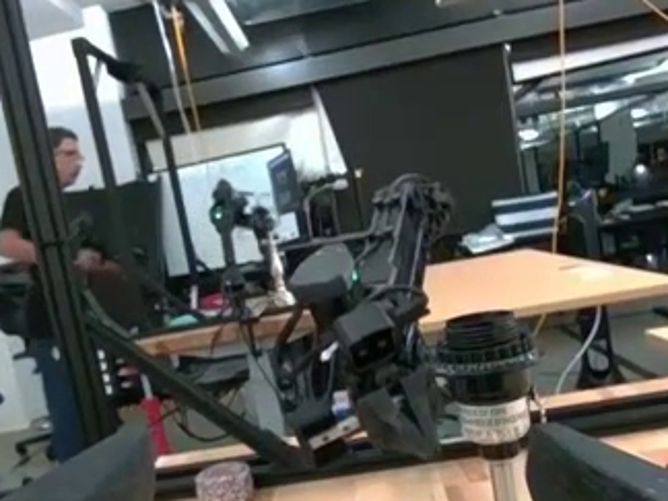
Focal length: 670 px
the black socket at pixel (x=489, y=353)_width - 0.04 m.
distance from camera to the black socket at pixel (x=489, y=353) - 0.30 m.
